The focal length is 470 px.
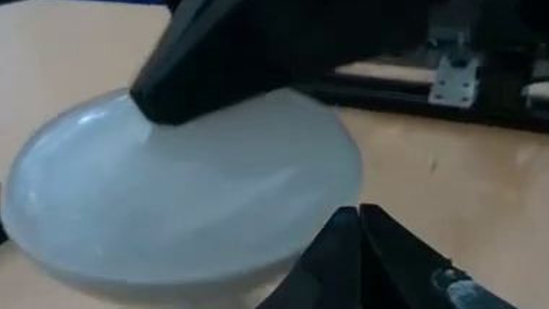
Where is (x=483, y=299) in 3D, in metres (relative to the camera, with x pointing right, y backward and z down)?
(0.029, -0.062, 0.020)

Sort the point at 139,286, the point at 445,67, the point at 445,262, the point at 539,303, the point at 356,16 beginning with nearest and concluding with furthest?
the point at 445,262 → the point at 139,286 → the point at 356,16 → the point at 539,303 → the point at 445,67

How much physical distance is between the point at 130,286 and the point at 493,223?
1.076ft

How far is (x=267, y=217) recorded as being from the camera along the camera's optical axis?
109 mm

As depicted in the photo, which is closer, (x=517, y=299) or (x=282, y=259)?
(x=282, y=259)

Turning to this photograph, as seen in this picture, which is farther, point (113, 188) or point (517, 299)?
point (517, 299)

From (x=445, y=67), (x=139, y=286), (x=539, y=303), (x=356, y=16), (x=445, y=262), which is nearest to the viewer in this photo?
(x=445, y=262)

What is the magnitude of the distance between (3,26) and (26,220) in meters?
0.978

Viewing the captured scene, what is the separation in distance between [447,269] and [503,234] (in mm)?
312

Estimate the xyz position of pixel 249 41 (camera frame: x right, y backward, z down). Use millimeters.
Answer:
(-6, -113, -27)

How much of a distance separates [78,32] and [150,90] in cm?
86.1

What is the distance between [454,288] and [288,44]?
0.245 ft

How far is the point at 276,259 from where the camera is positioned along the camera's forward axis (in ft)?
0.340

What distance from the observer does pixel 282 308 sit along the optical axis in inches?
2.45

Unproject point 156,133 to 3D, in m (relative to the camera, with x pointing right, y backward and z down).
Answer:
(-0.030, -0.124, -0.005)

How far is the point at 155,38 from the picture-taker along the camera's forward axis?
0.839 meters

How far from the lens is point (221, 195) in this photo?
111 millimetres

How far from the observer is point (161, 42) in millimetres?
113

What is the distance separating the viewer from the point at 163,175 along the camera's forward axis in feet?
0.377

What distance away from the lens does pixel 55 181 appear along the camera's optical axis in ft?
0.377

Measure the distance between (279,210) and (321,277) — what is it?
0.041m

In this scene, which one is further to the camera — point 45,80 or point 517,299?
point 45,80

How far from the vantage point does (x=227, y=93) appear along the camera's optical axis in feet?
0.380
